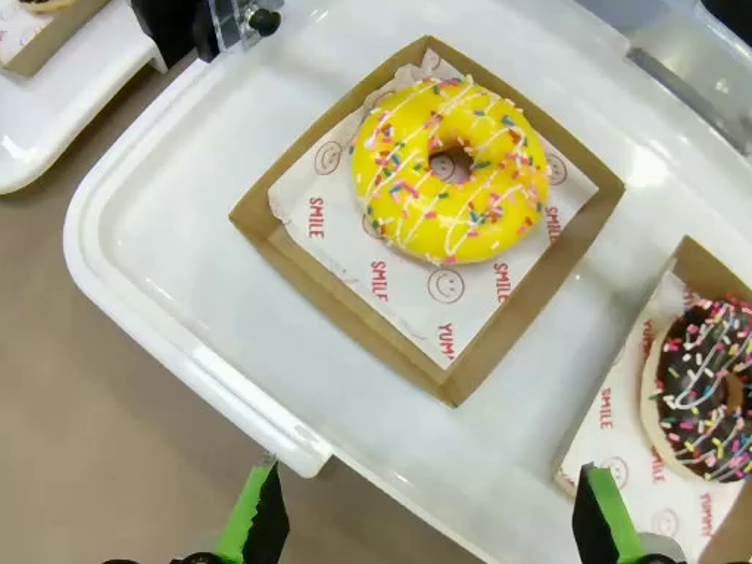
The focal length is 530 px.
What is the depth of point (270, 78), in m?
0.259
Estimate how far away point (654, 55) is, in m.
0.275
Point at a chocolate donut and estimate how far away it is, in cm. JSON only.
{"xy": [714, 386], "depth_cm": 22.0}
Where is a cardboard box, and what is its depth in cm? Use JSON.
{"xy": [455, 382], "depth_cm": 24.1}
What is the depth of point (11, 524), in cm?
21.9
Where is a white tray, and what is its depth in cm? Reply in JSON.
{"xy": [155, 251], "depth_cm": 23.8}
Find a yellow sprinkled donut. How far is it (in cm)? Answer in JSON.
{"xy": [443, 221], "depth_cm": 22.8}
